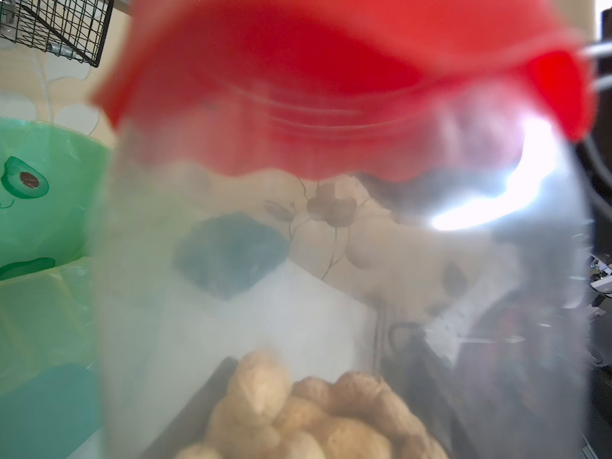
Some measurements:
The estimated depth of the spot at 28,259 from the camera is 33.0 centimetres.
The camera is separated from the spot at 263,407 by 7.2 centimetres.
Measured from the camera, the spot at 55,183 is 31.6 centimetres away.
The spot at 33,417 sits 21.0 centimetres from the camera.
